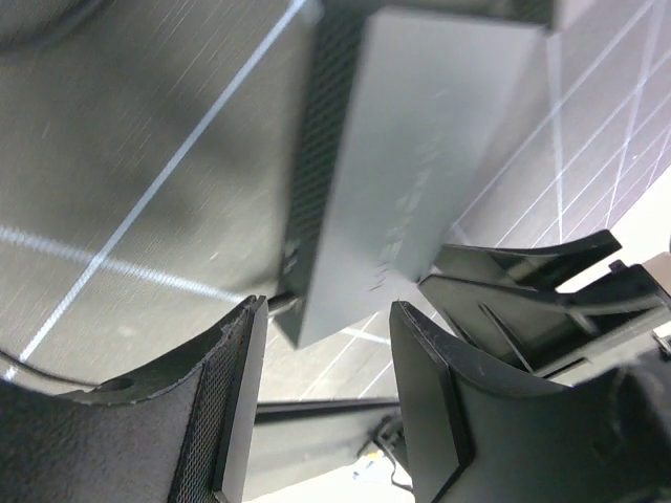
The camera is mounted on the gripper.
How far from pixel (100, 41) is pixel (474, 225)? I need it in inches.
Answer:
~11.2 in
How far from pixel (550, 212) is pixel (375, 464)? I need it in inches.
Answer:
~15.7 in
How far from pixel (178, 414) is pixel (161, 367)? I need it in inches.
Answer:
~0.8 in
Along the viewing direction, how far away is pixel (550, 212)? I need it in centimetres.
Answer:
Somewhere near 44.0 cm.
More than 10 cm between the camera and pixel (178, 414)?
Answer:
no
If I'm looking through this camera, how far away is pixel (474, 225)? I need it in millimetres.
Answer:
Roughly 329 mm.
